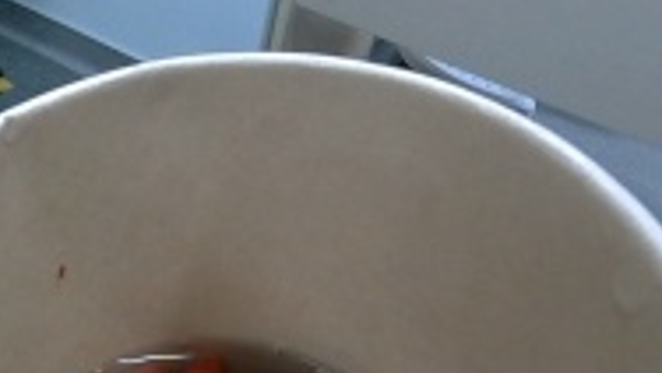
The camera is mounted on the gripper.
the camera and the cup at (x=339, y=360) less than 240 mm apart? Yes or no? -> yes
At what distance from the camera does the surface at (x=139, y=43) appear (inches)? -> Roughly 68.5 in from the viewpoint.
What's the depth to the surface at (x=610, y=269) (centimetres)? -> Approximately 8.8 cm.
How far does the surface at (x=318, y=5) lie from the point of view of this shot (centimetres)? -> 154.5 cm from the camera.
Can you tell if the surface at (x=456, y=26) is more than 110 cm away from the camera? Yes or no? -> yes
